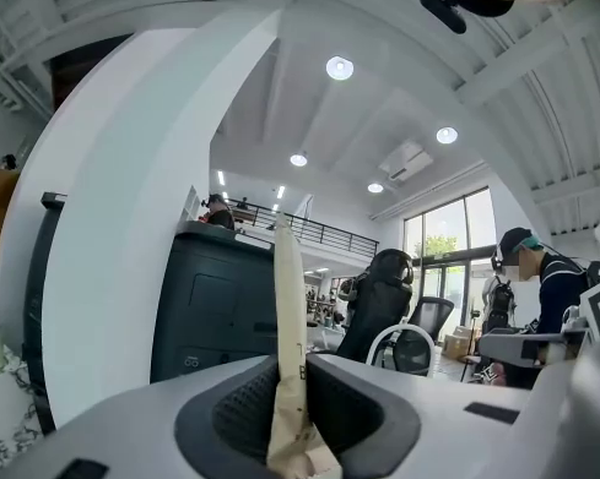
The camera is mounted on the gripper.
1. Along the camera's optical axis, how much farther is pixel (454, 294) than pixel (393, 257)?
3.053 metres.
2. Estimate how far from the lens pixel (163, 123) is.
0.334 metres.
3. If you measured from the camera, would pixel (380, 255) or pixel (425, 172) be closer?
Pixel (380, 255).
4. camera-to-pixel (403, 203) minus camera-to-pixel (147, 375)?
5.202 metres.
